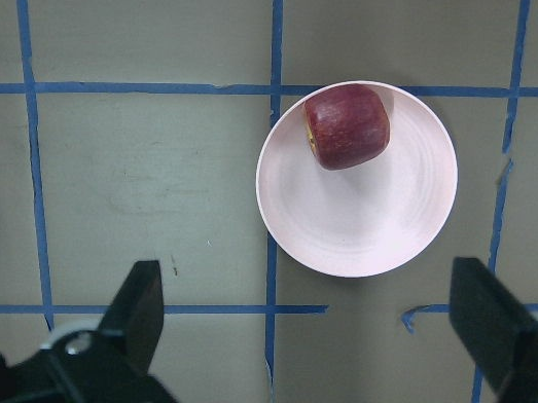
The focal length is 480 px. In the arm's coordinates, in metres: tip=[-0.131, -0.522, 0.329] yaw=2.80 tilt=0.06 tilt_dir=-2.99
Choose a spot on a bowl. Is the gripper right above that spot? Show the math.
Bowl: pixel (355, 222)
Spot straight below the gripper: (274, 137)
Gap right in the image: about 0.083 m
Gap up in the image: about -0.094 m
Image right, in the arm's axes = (cos(yaw), sin(yaw)) = (cos(2.80), sin(2.80)) = (-0.942, 0.335)
Image up, in the arm's axes = (-sin(yaw), cos(yaw)) = (-0.335, -0.942)
Move = gap right * image right + gap up * image up = 0.083 * (-0.942, 0.335) + (-0.094) * (-0.335, -0.942) = (-0.047, 0.116) m
Target = tip + move = (-0.131, -0.522) + (-0.047, 0.116) = (-0.178, -0.406) m
Length of the move = sqrt((-0.047)^2 + 0.116^2) = 0.125 m
Lined up (within 0.02 m)? 0.125 >= 0.02, so no
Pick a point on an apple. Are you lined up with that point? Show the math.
Apple: pixel (348, 124)
Spot straight below the gripper: (274, 137)
Gap right in the image: about 0.061 m
Gap up in the image: about 0.017 m
Image right, in the arm's axes = (cos(yaw), sin(yaw)) = (cos(2.80), sin(2.80)) = (-0.942, 0.335)
Image up, in the arm's axes = (-sin(yaw), cos(yaw)) = (-0.335, -0.942)
Move = gap right * image right + gap up * image up = 0.061 * (-0.942, 0.335) + 0.017 * (-0.335, -0.942) = (-0.063, 0.004) m
Target = tip + move = (-0.131, -0.522) + (-0.063, 0.004) = (-0.194, -0.518) m
Length of the move = sqrt((-0.063)^2 + 0.004^2) = 0.063 m
Lined up (within 0.02 m)? 0.063 >= 0.02, so no
